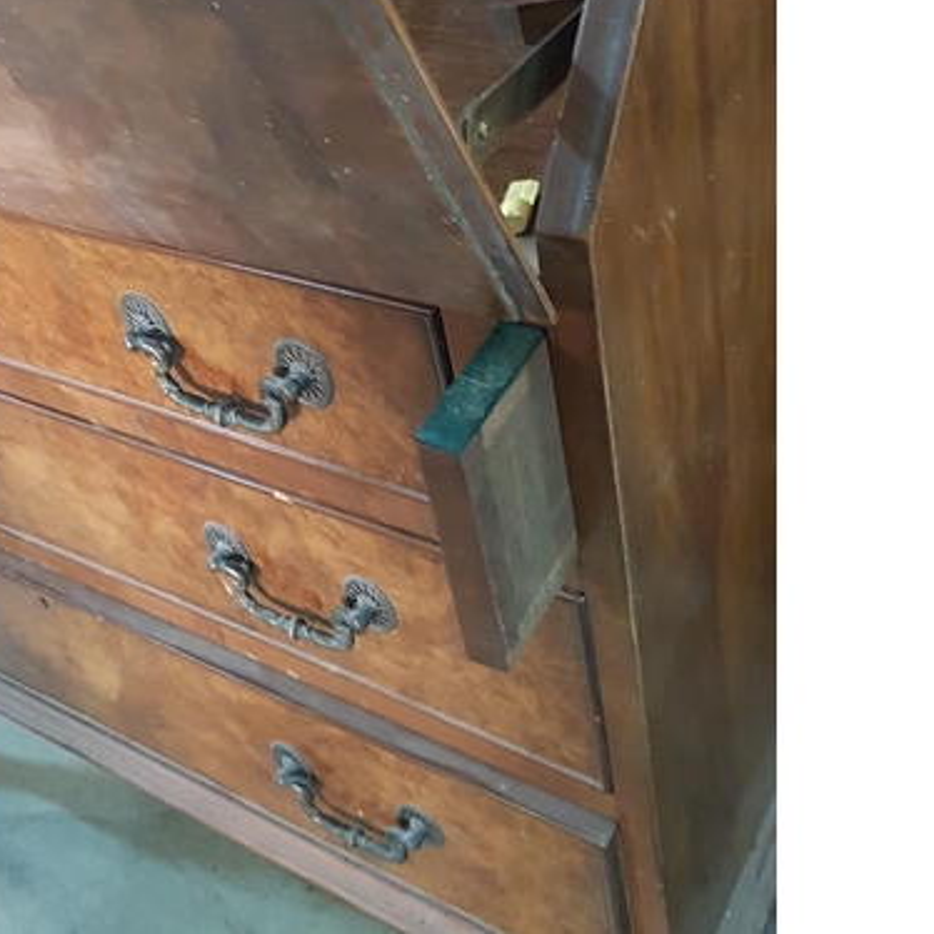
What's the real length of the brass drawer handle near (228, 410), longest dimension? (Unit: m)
Approximately 0.104 m.
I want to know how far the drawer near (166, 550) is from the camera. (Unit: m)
Roughly 1.143 m from the viewpoint.
